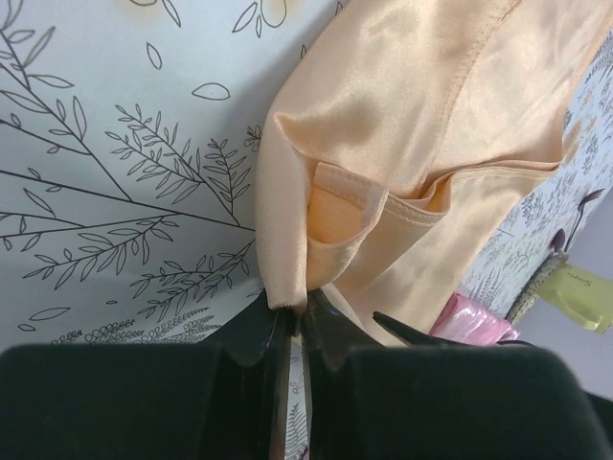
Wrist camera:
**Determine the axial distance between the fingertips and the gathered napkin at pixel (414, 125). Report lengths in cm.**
6.2 centimeters in the pointing direction.

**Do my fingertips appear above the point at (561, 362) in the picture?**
Yes.

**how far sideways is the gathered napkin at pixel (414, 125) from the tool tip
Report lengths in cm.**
Roughly 5.2 centimeters to the right.

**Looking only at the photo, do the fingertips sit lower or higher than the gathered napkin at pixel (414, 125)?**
In the photo, the fingertips appear lower than the gathered napkin at pixel (414, 125).

